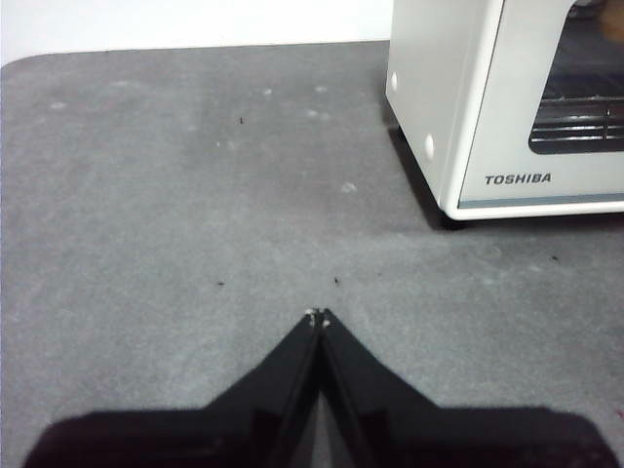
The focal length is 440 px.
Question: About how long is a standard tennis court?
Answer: A standard tennis court is about 23.8 metres (78 feet) long.

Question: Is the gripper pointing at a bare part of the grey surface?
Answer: Yes, it is.

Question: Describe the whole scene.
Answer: A dark gripper reaches in from the bottom of the view over a mostly empty, speckled grey surface. A white appliance with a dark window in its front stands at the upper right, partly out of frame. A strip of white background shows along the top left.

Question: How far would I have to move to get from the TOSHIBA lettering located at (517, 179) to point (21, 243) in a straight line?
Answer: Around 13.2 inches

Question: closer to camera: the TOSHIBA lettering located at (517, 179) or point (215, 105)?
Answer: The TOSHIBA lettering located at (517, 179)

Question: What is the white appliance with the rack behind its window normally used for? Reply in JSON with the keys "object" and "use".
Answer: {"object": "toaster oven", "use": "toasting, baking or heating food"}

